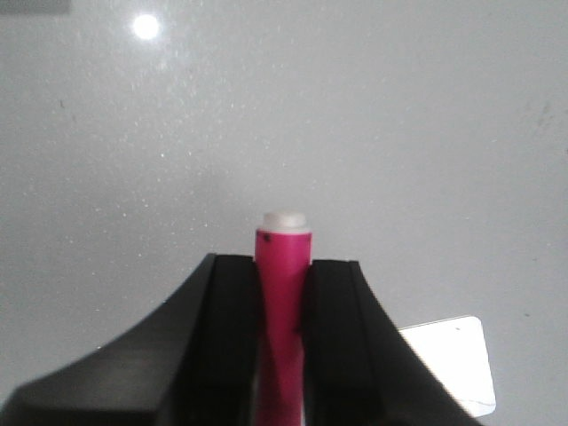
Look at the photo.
Could you estimate how far the spot at pixel [402, 165] is from the camera?
17.1 centimeters.
Q: distance between the spot at pixel [181, 143] and the spot at pixel [82, 27]?
5.6 centimeters.
How much larger is the depth of the spot at pixel [251, 168] than that of the spot at pixel [314, 280]?
6.2 centimeters.
I'm checking: the spot at pixel [181, 143] further than 9.4 centimeters from the camera?
Yes.
